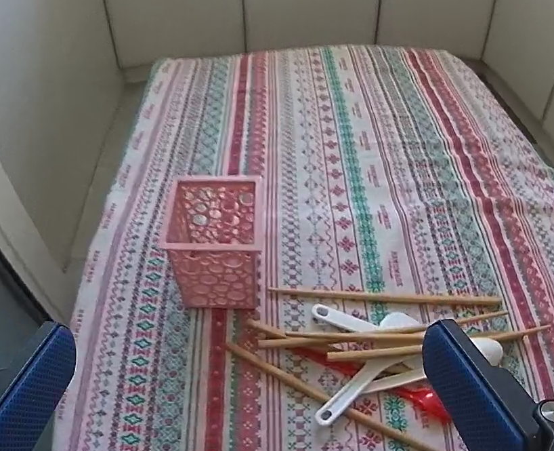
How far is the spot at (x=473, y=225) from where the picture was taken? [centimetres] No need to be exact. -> Maybe 46 centimetres.
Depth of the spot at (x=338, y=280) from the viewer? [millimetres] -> About 410 millimetres.
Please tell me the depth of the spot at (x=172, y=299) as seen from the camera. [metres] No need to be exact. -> 0.39 metres or so.
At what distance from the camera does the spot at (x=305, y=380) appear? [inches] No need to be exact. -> It's 14 inches away.
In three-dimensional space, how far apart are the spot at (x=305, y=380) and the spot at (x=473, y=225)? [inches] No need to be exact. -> Estimated: 11 inches.
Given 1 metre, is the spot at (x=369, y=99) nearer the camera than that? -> Yes
